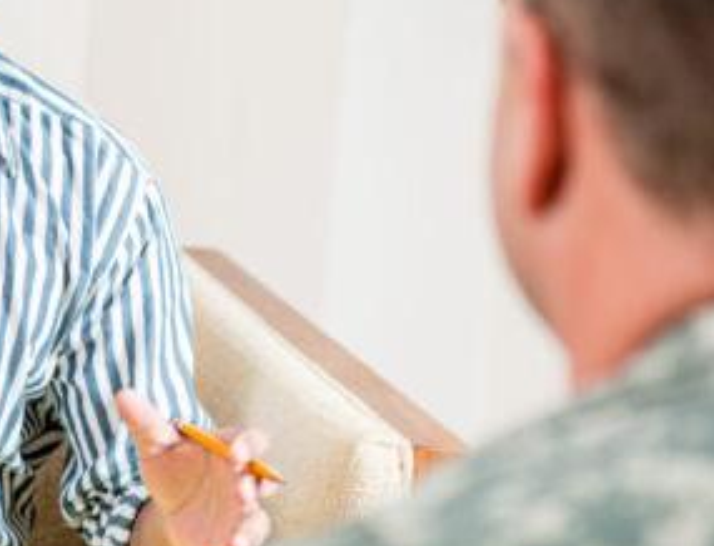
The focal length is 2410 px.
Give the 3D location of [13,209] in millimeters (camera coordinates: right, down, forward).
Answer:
(-290, -54, 2032)

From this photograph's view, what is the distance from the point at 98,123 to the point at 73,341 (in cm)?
20

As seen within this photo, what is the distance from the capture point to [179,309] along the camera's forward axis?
2.08 metres

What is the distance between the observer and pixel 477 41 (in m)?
3.28

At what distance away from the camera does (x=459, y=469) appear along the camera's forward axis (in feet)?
2.63

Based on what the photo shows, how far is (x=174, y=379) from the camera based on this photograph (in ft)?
6.69

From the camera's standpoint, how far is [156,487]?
1808 mm

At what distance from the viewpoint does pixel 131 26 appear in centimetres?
319

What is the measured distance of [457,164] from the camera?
329cm

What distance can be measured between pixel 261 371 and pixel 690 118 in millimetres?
1249

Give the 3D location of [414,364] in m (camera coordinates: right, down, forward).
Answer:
(0.08, 0.13, 3.35)

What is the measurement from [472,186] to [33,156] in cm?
136

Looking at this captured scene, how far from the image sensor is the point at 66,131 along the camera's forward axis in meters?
2.09

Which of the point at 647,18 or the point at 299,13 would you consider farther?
the point at 299,13

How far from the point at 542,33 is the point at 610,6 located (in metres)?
0.04

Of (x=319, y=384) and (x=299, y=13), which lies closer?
(x=319, y=384)

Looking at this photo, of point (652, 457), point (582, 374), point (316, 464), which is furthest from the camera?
point (316, 464)

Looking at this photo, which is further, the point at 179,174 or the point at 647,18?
the point at 179,174

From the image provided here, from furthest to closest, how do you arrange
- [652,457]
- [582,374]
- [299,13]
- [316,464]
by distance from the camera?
[299,13]
[316,464]
[582,374]
[652,457]

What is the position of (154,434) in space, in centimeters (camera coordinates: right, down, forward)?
(-15, 12, 175)

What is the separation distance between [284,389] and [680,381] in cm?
121

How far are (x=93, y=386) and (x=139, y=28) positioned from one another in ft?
4.04

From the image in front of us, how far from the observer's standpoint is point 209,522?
1804 mm
